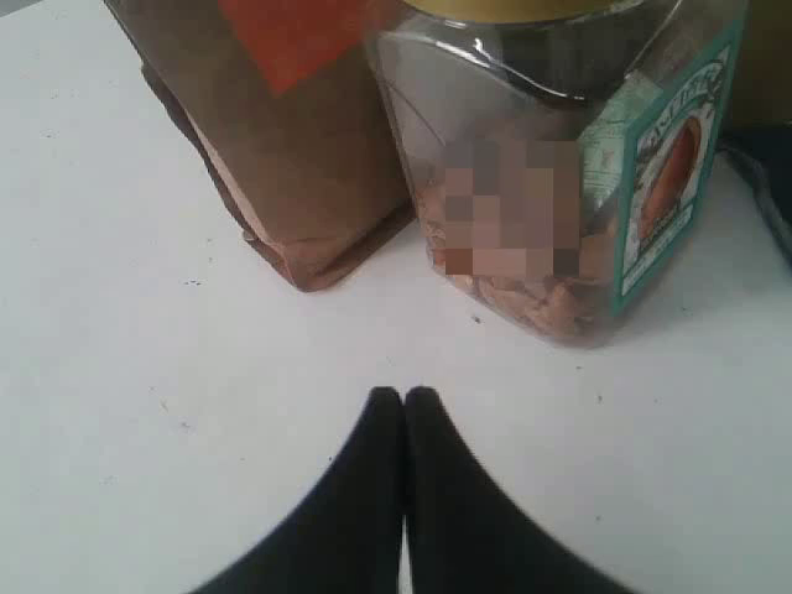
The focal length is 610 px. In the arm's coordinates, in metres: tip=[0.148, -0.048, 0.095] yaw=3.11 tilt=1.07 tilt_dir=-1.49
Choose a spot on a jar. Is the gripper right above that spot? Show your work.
Jar: pixel (557, 124)
Going straight down, the gripper lands at: (460, 573)
Error right in the image ≈ 0.042 m
Error up in the image ≈ 0.081 m
Image right, in the arm's axes = (cos(yaw), sin(yaw)) = (cos(3.11), sin(3.11)) = (-1.000, 0.032)
Image up, in the arm's axes = (-sin(yaw), cos(yaw)) = (-0.032, -1.000)
Move = error right * image right + error up * image up = 0.042 * (-1.000, 0.032) + 0.081 * (-0.032, -1.000) = (-0.045, -0.080) m
Target = tip + move = (0.148, -0.048) + (-0.045, -0.080) = (0.103, -0.128) m
Length of the move = sqrt((-0.045)^2 + (-0.080)^2) = 0.092 m
Lined up (within 0.02 m)? 0.092 >= 0.02, so no
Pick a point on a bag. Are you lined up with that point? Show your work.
Bag: pixel (285, 118)
Going straight down, the gripper lands at: (460, 573)
Error right in the image ≈ -0.048 m
Error up in the image ≈ 0.140 m
Image right, in the arm's axes = (cos(yaw), sin(yaw)) = (cos(3.11), sin(3.11)) = (-1.000, 0.032)
Image up, in the arm's axes = (-sin(yaw), cos(yaw)) = (-0.032, -1.000)
Move = error right * image right + error up * image up = -0.048 * (-1.000, 0.032) + 0.140 * (-0.032, -1.000) = (0.044, -0.142) m
Target = tip + move = (0.148, -0.048) + (0.044, -0.142) = (0.192, -0.190) m
Length of the move = sqrt(0.044^2 + (-0.142)^2) = 0.149 m
Lined up (within 0.02 m)? 0.149 >= 0.02, so no
